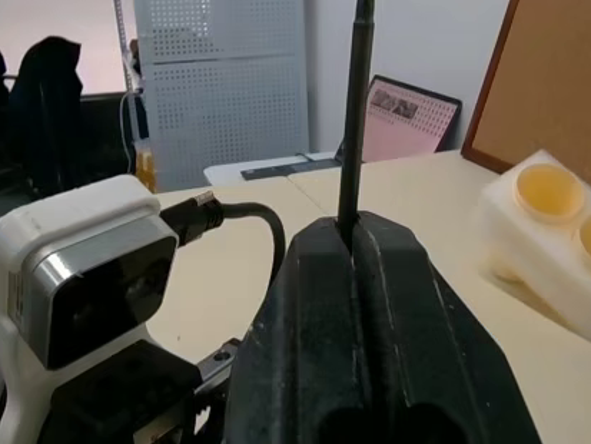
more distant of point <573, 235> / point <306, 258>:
point <573, 235>
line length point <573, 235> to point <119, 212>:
15.4 inches
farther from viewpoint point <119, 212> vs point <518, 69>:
point <518, 69>
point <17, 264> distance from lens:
5.8 inches
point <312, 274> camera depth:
3.0 inches
